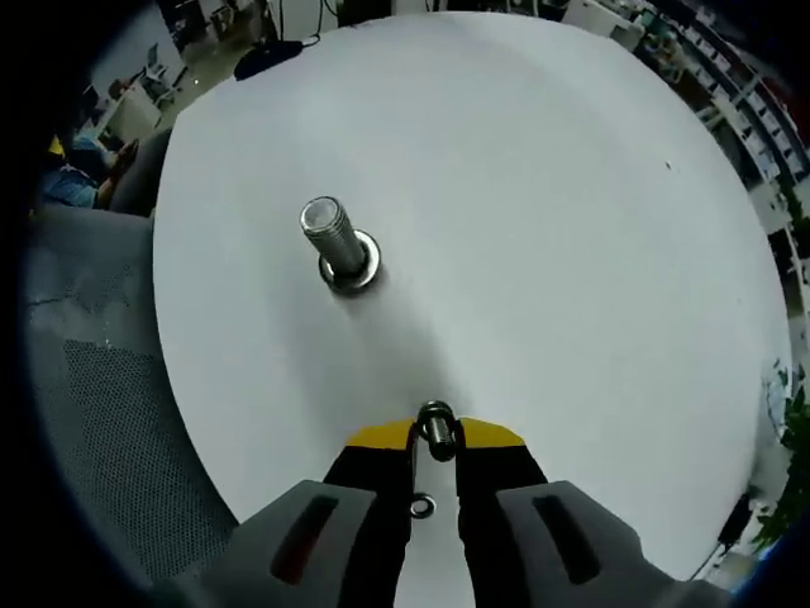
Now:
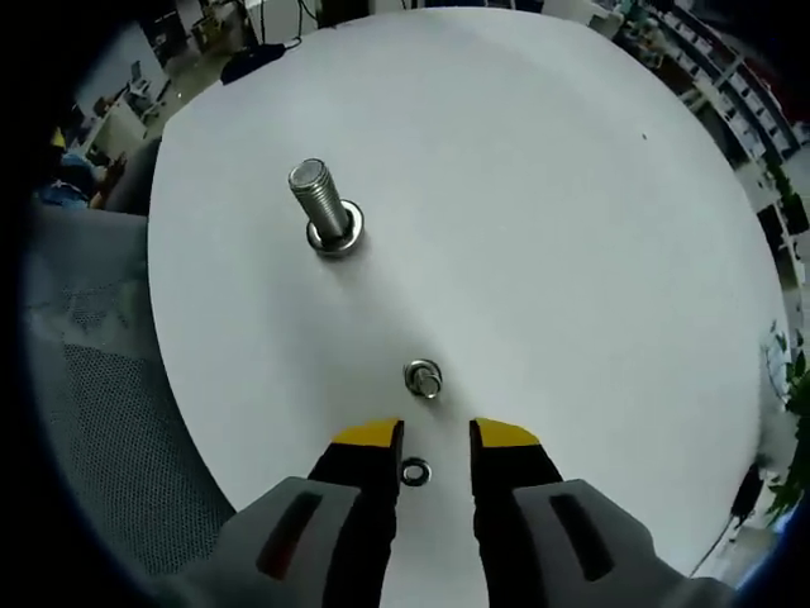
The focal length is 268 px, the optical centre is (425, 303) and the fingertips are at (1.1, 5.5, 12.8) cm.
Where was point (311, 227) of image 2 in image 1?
[324, 261]
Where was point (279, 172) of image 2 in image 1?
[288, 184]
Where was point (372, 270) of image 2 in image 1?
[388, 305]
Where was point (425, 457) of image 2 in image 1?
[431, 493]
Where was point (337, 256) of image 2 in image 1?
[351, 292]
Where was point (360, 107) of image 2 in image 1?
[377, 115]
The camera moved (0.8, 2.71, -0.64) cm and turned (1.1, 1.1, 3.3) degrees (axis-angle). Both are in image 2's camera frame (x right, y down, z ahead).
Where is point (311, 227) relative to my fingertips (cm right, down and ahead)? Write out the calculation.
In image 1: (324, 261)
Lens distortion: too large to triangulate
Estimated depth ≈ 15.0 cm
Right of the camera ≈ -7.0 cm
Down from the camera ≈ -4.7 cm
From the fingertips = (right, down, depth) − fingertips = (-7.0, -4.7, 15.0) − (1.1, 5.5, 12.8) = (-8.1, -10.2, 2.2) cm
Between the fingers? no
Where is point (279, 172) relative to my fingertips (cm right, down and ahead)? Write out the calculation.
In image 1: (288, 184)
Lens distortion: too large to triangulate
Estimated depth ≈ 17.4 cm
Right of the camera ≈ -11.8 cm
Down from the camera ≈ -10.5 cm
From the fingertips = (right, down, depth) − fingertips = (-11.8, -10.5, 17.4) − (1.1, 5.5, 12.8) = (-12.9, -16.0, 4.6) cm
Between the fingers? no
